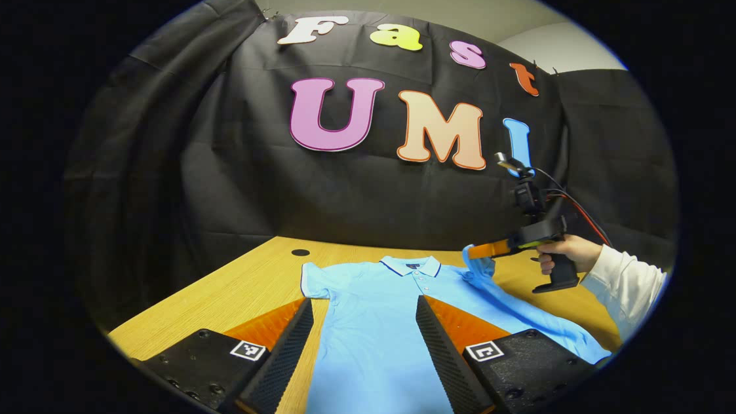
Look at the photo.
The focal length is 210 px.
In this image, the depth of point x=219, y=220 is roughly 592 mm.
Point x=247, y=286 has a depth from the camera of 327 mm.
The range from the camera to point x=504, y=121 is 642 mm.
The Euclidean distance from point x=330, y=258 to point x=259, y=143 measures 481 mm.
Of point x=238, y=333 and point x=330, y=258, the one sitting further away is point x=330, y=258.
